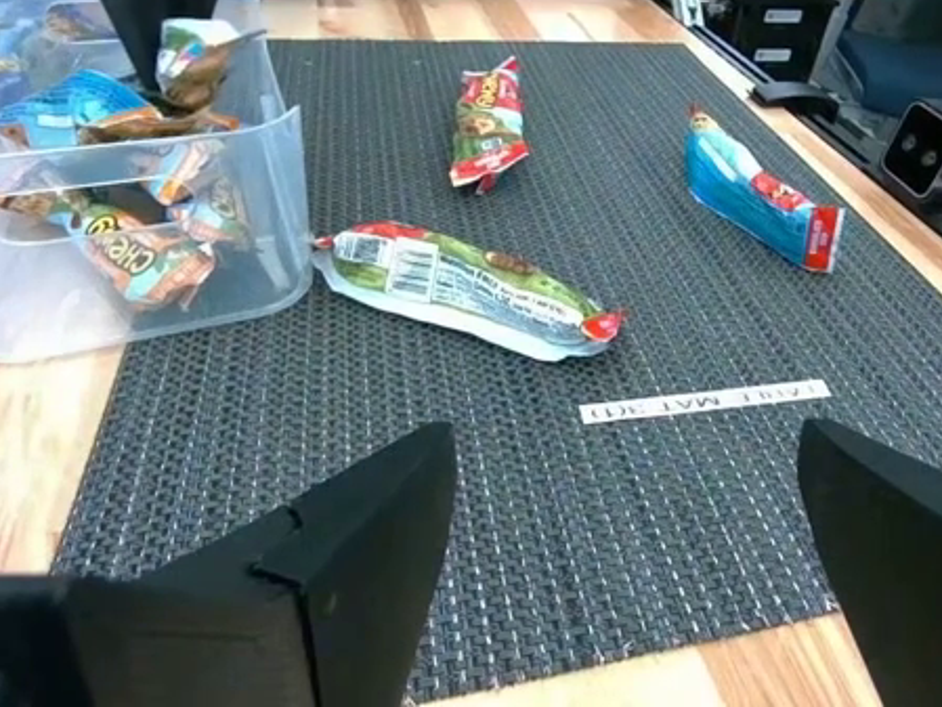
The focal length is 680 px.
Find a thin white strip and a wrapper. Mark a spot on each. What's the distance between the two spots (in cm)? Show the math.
Thin white strip: at (791, 391), depth ≈ 27.6 cm
Wrapper: at (401, 267), depth ≈ 28.0 cm
Difference in the image plane ≈ 16.7 cm
Depth difference = 28.0 - 27.6 = 0.4 cm
Straight-line distance = sqrt(difference in the image plane^2 + depth difference^2) = sqrt(16.7^2 + 0.4^2) = 16.7 cm
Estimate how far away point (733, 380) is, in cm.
27.7
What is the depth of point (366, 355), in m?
0.266
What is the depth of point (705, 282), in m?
0.327
